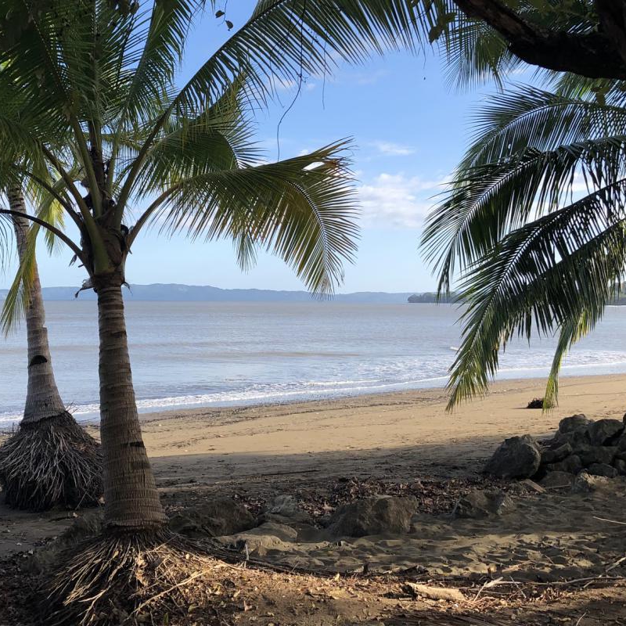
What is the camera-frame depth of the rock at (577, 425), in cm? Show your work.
Edges: (557, 429), (592, 421)
Real span across the line of sight ~ 44.2 cm
Span in pixels = sqrt((592 - 557)**2 + (429 - 421)**2) = 36 px
Focal length ~ 750 px
Distance = focal length * real span / span in pixels = 750 * 44.2 / 36 = 920.8 cm
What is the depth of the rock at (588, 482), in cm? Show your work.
Edges: (573, 479), (607, 487)
Real span across the line of sight ~ 31.9 cm
Span in pixels = sqrt((607 - 573)**2 + (487 - 479)**2) = 35 px
Distance = focal length * real span / span in pixels = 750 * 31.9 / 35 = 683.6 cm
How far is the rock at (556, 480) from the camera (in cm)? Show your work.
Edges: (538, 481), (575, 477)
Real span across the line of sight ~ 36.6 cm
Span in pixels = sqrt((575 - 538)**2 + (481 - 477)**2) = 37 px
Distance = focal length * real span / span in pixels = 750 * 36.6 / 37 = 741.9 cm
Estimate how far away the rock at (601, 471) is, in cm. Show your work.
Edges: (586, 468), (617, 473)
Real span across the line of sight ~ 32.0 cm
Span in pixels = sqrt((617 - 586)**2 + (473 - 468)**2) = 31 px
Distance = focal length * real span / span in pixels = 750 * 32.0 / 31 = 774.2 cm
